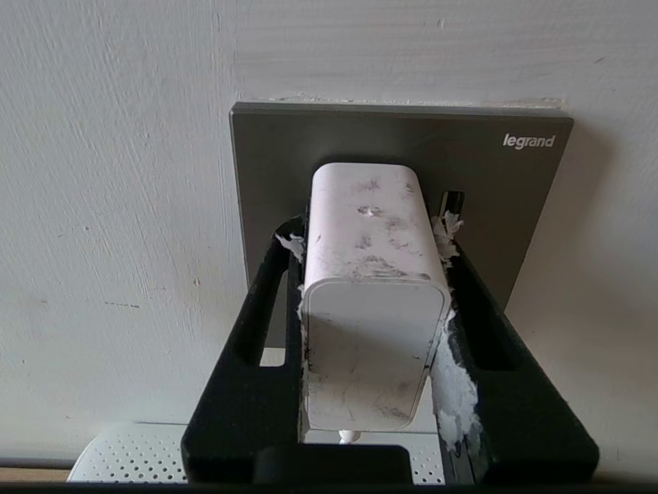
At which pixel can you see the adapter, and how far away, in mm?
[370,274], 85 mm

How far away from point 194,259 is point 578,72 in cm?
12.2

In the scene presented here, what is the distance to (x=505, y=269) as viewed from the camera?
13.6 cm

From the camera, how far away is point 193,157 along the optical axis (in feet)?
0.418

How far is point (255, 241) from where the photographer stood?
0.132m

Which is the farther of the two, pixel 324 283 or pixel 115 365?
pixel 115 365

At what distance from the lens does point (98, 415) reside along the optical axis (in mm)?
194

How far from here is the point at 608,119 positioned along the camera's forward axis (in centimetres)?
11.8

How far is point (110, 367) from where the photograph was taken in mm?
177

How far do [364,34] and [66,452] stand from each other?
226 mm

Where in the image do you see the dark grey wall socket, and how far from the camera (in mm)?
(500, 179), 120 mm

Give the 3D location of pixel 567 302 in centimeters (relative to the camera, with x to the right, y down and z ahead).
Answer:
(8.2, 1.9, 15.2)

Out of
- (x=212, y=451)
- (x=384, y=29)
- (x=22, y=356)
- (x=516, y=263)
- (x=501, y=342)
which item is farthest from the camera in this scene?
(x=22, y=356)

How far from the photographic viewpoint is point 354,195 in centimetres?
10.6

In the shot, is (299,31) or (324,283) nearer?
(324,283)

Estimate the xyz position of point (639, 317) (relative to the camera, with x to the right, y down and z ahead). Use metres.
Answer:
(0.108, 0.024, 0.155)

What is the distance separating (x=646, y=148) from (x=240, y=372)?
122mm

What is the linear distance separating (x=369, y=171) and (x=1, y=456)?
0.763 ft

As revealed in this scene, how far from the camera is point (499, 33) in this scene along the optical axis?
10.7 centimetres
